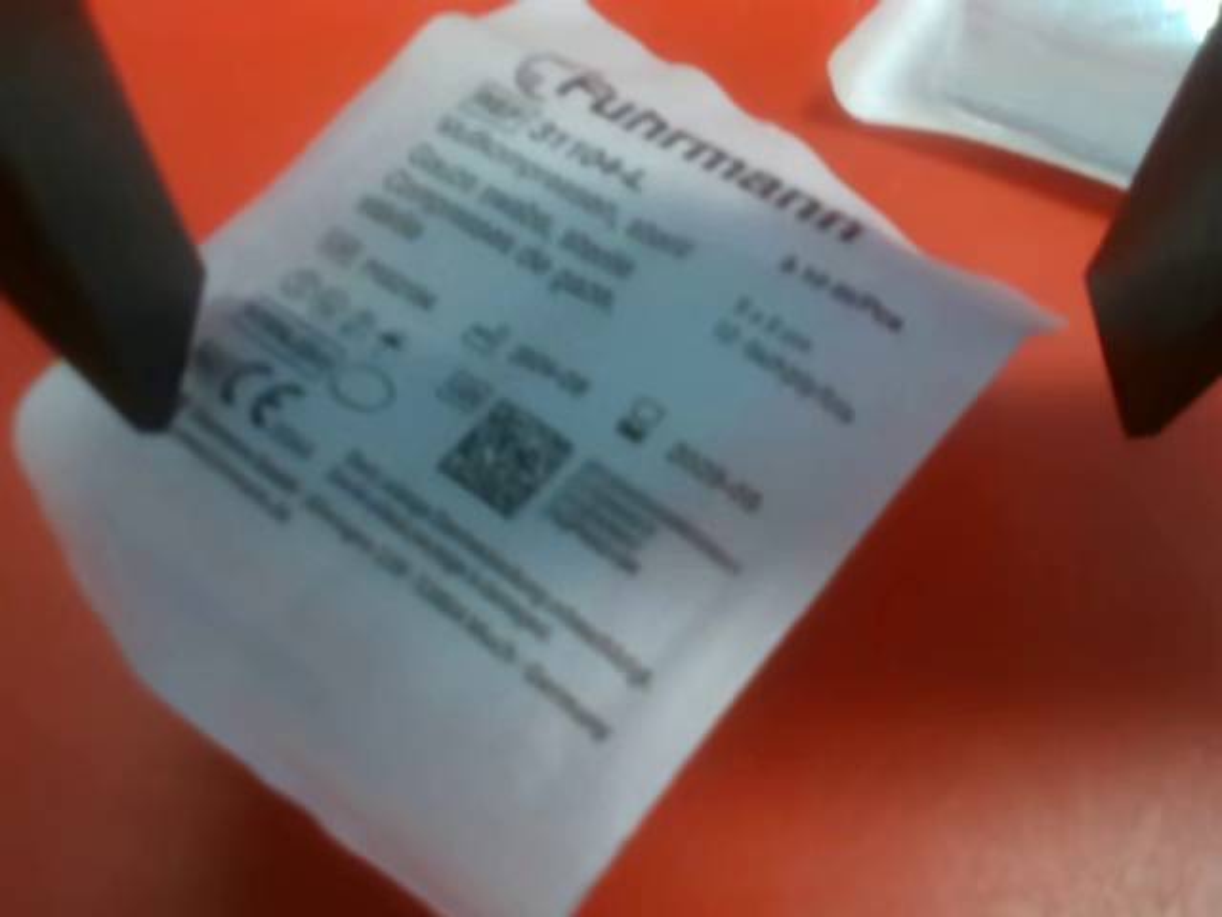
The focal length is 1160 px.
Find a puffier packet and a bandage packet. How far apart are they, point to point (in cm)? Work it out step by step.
Puffier packet: at (566, 371), depth ≈ 10.0 cm
Bandage packet: at (1066, 85), depth ≈ 13.9 cm
Offset across the image ≈ 6.8 cm
Depth offset = 13.9 − 10.0 = 3.9 cm
Total distance = √(offset across the image² + depth offset²) = √(6.8² + 3.9²) = 7.8 cm
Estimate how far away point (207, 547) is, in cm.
9.7
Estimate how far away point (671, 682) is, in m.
0.09
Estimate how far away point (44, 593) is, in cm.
12.6
